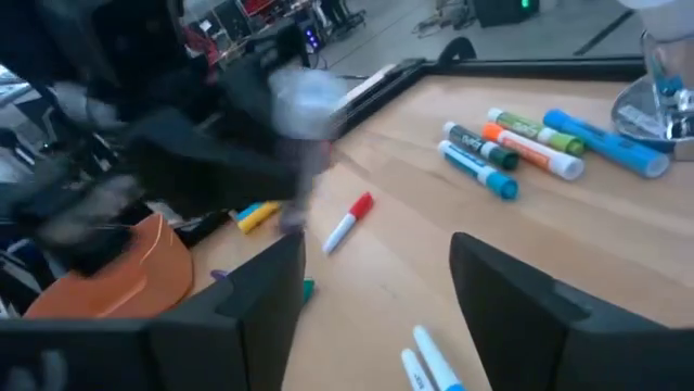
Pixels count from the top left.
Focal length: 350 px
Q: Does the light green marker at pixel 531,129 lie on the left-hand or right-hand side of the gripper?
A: right
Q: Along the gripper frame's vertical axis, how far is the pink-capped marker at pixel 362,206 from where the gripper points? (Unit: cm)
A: 9.6 centimeters down
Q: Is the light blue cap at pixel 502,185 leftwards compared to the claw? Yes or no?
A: no
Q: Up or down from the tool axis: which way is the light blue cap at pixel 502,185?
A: down
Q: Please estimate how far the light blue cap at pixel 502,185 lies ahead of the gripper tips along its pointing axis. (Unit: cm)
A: 19.2 centimeters
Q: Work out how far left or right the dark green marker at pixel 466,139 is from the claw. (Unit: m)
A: 0.122 meters right
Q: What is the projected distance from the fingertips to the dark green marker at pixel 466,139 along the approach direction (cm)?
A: 28.9 centimeters
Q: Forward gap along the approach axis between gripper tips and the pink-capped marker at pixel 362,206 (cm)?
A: 27.1 centimeters
